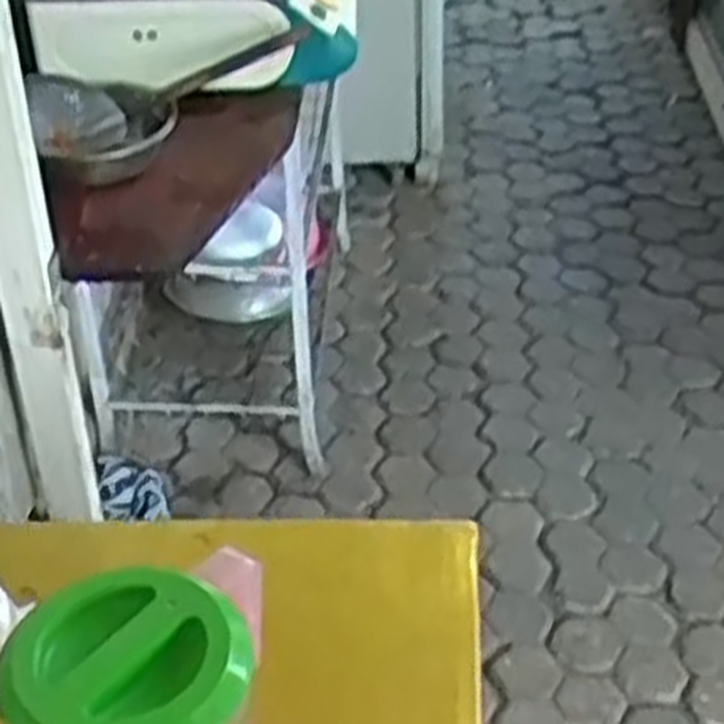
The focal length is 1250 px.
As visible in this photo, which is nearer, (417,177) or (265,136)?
(265,136)

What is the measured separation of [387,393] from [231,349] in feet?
0.973

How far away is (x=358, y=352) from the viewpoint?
2.364 m

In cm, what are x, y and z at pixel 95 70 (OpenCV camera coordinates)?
(-34.9, -38.2, 162.5)

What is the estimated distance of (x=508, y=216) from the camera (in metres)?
2.737

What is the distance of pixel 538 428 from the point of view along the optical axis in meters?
2.170

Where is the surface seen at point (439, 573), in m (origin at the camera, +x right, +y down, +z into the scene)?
(0.056, 0.153, 0.909)

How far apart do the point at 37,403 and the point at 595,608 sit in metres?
0.909

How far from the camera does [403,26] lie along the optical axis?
2474 mm

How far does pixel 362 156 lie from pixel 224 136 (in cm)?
133.9

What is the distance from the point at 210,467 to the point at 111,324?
0.343 metres

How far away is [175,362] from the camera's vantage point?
2280mm

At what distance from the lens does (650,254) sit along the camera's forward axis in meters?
2.621

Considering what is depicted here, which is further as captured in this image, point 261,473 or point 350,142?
point 350,142

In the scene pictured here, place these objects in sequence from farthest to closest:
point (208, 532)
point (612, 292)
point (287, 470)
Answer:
point (612, 292) → point (287, 470) → point (208, 532)

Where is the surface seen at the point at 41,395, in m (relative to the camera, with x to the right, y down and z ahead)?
(-0.360, 0.037, 1.394)

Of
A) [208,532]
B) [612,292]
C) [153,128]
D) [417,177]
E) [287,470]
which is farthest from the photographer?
[417,177]

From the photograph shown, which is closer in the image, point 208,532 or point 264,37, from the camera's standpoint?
point 208,532

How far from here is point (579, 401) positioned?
2228 millimetres

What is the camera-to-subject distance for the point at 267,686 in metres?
0.777

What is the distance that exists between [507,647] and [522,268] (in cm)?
96.1

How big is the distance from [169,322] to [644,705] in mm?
1063

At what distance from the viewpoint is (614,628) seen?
1.847 metres
